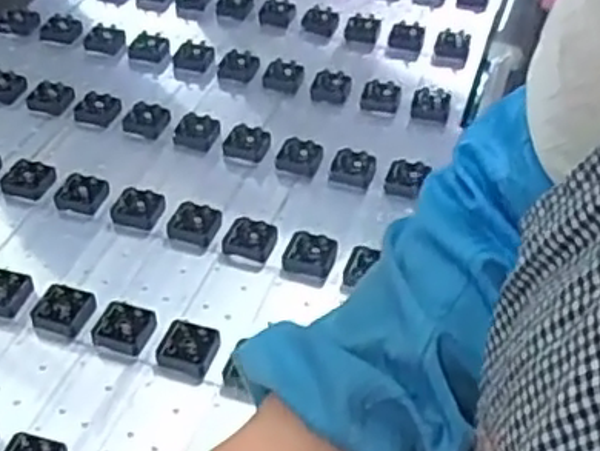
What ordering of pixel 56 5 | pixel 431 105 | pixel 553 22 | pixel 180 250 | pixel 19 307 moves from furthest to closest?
pixel 56 5 → pixel 431 105 → pixel 180 250 → pixel 19 307 → pixel 553 22

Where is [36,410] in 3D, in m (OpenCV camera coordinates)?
(-0.173, 0.121, 0.557)

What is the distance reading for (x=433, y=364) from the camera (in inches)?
14.35

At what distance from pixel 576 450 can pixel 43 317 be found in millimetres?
449

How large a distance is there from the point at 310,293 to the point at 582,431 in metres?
0.41

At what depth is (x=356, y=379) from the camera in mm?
365

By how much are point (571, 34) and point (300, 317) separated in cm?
34.5

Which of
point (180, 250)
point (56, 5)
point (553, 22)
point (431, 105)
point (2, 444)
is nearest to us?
point (553, 22)

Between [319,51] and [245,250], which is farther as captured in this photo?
[319,51]

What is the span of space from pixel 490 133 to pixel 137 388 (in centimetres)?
30.4

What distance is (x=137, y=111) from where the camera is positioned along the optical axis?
2.622 feet

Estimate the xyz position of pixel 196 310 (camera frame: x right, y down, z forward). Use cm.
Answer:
(-7.7, 6.3, 63.3)

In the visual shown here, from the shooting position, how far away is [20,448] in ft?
1.70

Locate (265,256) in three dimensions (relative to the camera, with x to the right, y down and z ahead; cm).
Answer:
(-2.7, 2.4, 66.5)

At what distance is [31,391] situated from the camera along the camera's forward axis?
56.8 centimetres

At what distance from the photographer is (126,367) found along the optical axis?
0.58 m

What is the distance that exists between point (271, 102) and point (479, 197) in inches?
18.75

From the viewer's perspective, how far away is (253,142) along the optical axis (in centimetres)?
77.8

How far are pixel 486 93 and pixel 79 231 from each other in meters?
0.46

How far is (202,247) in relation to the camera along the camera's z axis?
2.221 ft

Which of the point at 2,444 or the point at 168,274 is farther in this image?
the point at 168,274

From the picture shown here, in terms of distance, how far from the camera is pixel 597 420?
0.773 ft

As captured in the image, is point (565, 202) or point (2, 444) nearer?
point (565, 202)
